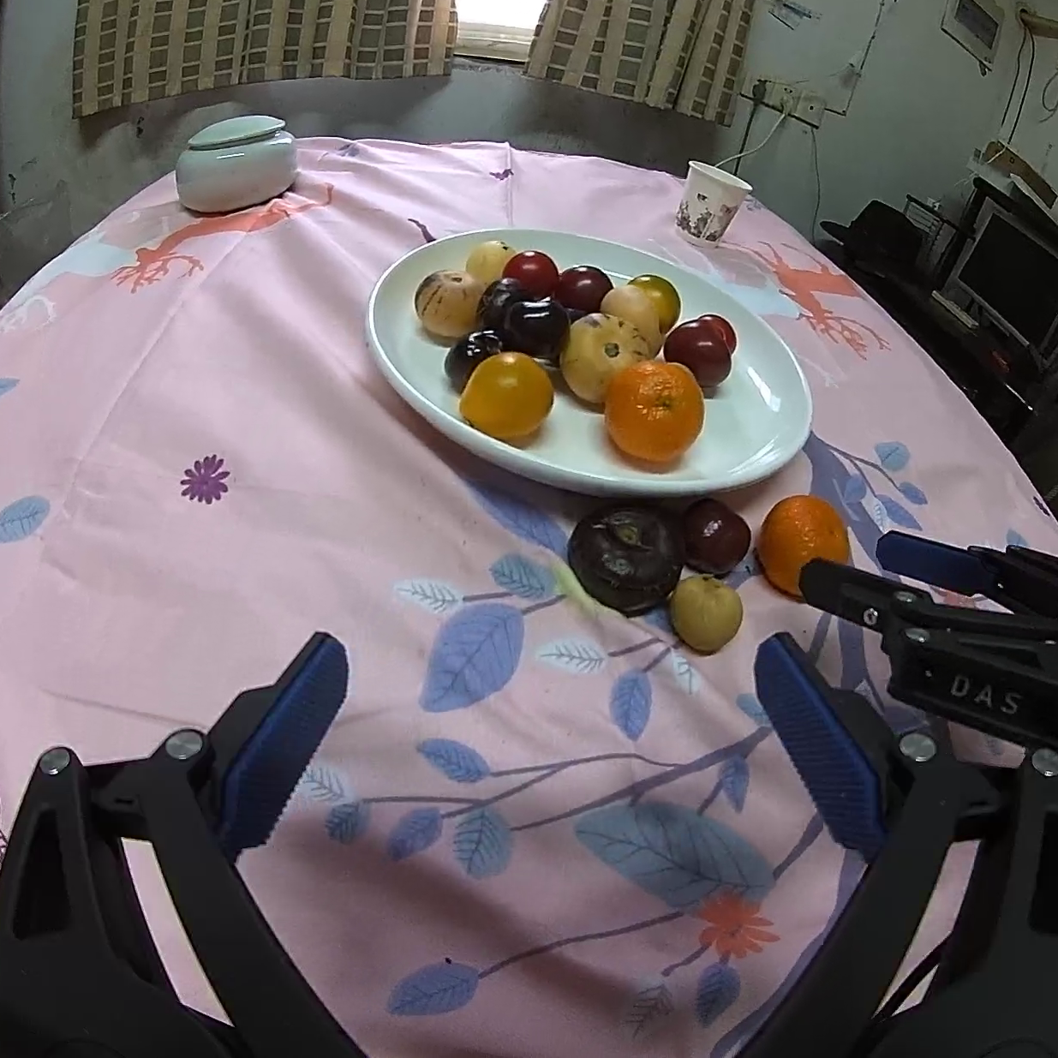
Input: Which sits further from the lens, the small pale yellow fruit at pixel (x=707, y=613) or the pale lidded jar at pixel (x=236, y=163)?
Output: pale lidded jar
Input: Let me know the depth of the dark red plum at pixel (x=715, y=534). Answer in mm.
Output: 210
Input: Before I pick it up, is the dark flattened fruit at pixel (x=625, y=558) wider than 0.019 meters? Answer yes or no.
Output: Yes.
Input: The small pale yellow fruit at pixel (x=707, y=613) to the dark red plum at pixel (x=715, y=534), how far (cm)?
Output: 4.1
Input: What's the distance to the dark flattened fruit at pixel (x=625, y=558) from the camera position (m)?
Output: 0.191
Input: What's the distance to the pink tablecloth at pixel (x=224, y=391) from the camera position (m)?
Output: 0.236
